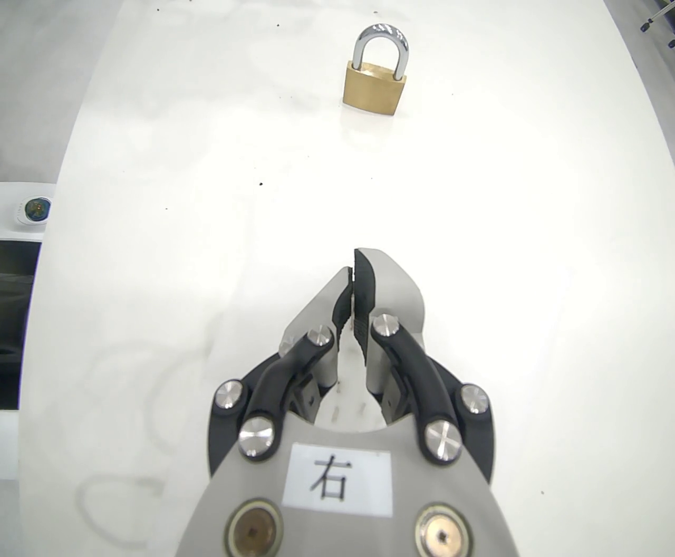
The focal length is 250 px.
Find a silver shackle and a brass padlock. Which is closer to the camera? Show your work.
Silver shackle: pixel (381, 29), depth ≈ 14.9 cm
Brass padlock: pixel (373, 87), depth ≈ 18.6 cm
Depths: 14.9 < 18.6
Answer: silver shackle
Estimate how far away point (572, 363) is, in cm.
18.1
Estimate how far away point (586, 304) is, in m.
0.193
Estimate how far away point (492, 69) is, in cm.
23.3
